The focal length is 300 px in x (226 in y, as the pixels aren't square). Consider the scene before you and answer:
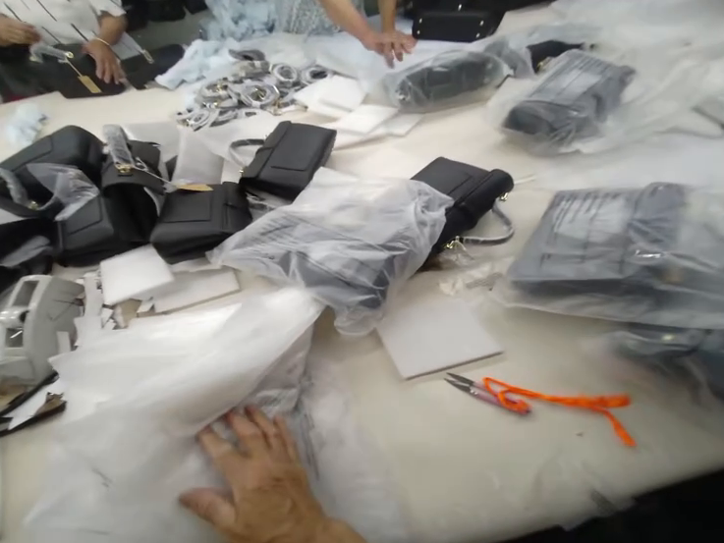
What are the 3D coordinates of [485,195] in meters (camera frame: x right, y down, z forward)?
(0.195, -0.163, 0.515)

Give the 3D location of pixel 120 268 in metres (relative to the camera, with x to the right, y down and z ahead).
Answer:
(-0.441, -0.006, 0.502)

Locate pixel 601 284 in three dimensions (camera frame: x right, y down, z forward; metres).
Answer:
(0.270, 0.020, 0.379)

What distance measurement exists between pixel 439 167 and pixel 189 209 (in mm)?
445

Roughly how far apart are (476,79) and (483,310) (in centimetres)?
77.3

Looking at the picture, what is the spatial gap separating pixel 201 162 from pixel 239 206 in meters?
0.178

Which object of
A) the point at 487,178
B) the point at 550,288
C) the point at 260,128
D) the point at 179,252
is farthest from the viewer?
the point at 260,128

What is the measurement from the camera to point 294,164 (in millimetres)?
601

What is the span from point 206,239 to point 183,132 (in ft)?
1.166

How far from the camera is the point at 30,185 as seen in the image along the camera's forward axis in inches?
20.66

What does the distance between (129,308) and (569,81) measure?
99.7cm

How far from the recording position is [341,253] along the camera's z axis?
395 mm

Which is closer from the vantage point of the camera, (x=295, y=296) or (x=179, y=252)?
(x=295, y=296)

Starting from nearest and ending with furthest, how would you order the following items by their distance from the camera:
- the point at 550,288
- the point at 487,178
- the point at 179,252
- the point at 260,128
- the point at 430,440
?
the point at 430,440, the point at 550,288, the point at 179,252, the point at 487,178, the point at 260,128

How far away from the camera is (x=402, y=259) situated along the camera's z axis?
0.407m

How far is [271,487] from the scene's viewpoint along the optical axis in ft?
0.839

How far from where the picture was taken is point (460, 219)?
1.651ft

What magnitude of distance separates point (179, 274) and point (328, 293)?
11.95 inches

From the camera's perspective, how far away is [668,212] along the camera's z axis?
42.9 cm

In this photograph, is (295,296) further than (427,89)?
No

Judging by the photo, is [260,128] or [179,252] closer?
[179,252]

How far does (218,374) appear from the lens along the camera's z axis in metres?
0.285

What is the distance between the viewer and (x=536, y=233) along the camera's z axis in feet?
1.550
